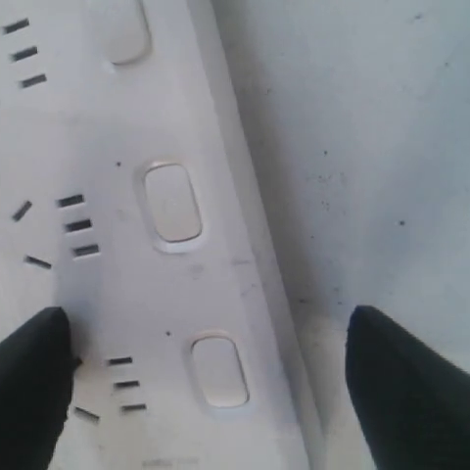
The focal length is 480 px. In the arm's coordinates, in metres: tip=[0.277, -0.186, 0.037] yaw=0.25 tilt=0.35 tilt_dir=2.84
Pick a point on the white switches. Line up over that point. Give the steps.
White switches: pixel (172, 203)
Spot straight below the gripper: (209, 341)
Error right in the picture ≈ -0.008 m
Error up in the picture ≈ 0.035 m
Picture right, in the arm's axes = (cos(yaw), sin(yaw)) = (cos(0.25), sin(0.25)) = (0.969, 0.247)
Picture up, in the arm's axes = (-sin(yaw), cos(yaw)) = (-0.247, 0.969)
Move = error right × picture right + error up × picture up = -0.008 × (0.969, 0.247) + 0.035 × (-0.247, 0.969) = (-0.016, 0.032) m
Goal = tip + move = (0.277, -0.186) + (-0.016, 0.032) = (0.261, -0.154) m
Length of the move = √((-0.016)² + 0.032²) = 0.036 m
Already lined up (within 0.02 m)? 0.036 ≥ 0.02, so no
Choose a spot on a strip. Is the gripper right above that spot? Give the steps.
Strip: pixel (117, 284)
Spot straight below the gripper: (209, 341)
Error right in the picture ≈ -0.022 m
Error up in the picture ≈ 0.015 m
Picture right, in the arm's axes = (cos(yaw), sin(yaw)) = (cos(0.25), sin(0.25)) = (0.969, 0.247)
Picture up, in the arm's axes = (-sin(yaw), cos(yaw)) = (-0.247, 0.969)
Move = error right × picture right + error up × picture up = -0.022 × (0.969, 0.247) + 0.015 × (-0.247, 0.969) = (-0.025, 0.009) m
Goal = tip + move = (0.277, -0.186) + (-0.025, 0.009) = (0.252, -0.177) m
Length of the move = √((-0.025)² + 0.009²) = 0.027 m
Lined up (within 0.02 m)? 0.027 ≥ 0.02, so no
